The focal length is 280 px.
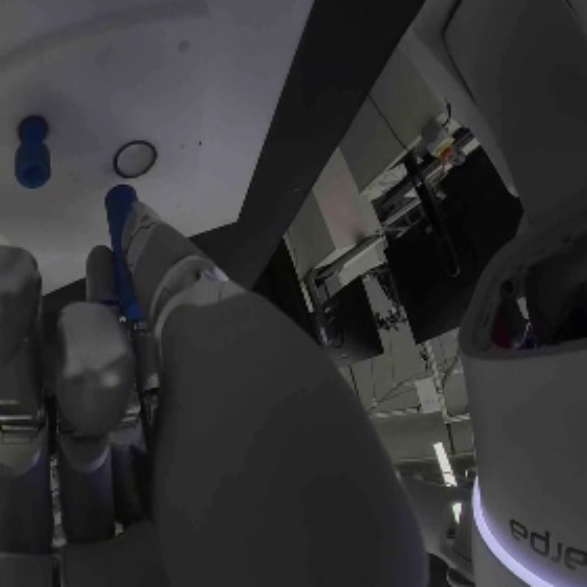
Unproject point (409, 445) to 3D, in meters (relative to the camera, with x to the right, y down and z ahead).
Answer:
(1.509, 1.407, 3.235)

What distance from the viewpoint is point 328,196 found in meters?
1.41

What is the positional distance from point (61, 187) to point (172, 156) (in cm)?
6.0

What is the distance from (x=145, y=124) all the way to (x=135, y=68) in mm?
27

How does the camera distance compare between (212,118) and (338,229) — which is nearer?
(212,118)

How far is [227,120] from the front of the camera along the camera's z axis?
0.471 ft

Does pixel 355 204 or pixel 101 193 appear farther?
pixel 355 204

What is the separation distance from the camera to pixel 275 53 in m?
0.12

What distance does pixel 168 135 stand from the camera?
4.85 inches

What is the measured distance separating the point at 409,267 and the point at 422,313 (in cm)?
15.6

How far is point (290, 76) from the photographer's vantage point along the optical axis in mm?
142

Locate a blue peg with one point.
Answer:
[120,216]

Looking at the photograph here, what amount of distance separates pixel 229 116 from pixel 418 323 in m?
1.10

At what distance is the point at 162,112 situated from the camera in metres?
0.11

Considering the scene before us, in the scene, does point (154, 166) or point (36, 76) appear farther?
point (154, 166)

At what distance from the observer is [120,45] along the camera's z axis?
0.07m

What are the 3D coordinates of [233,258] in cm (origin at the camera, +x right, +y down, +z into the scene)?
(-7.0, -3.4, 33.4)

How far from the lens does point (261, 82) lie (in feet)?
0.44
